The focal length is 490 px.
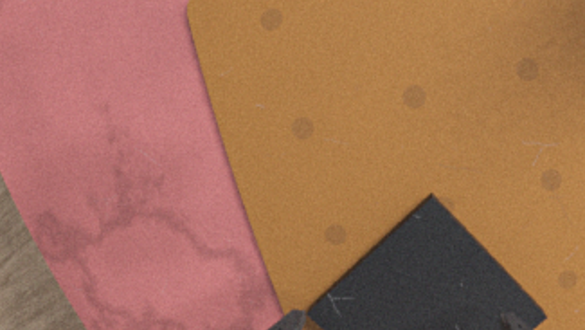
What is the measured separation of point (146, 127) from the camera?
0.222 meters

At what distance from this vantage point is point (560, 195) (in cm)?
18.1

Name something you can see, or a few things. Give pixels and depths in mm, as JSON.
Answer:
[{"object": "tile", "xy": [425, 294], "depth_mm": 193}]

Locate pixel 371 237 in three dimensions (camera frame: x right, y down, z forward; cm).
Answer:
(3.3, 3.0, 20.4)

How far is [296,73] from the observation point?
0.654 feet

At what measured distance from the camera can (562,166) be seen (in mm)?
179

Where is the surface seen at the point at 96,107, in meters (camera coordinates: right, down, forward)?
(-0.097, -0.029, 0.227)

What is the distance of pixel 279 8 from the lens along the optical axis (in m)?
0.196

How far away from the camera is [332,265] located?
210 mm

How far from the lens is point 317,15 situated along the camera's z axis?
193 millimetres

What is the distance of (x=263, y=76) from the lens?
203 mm
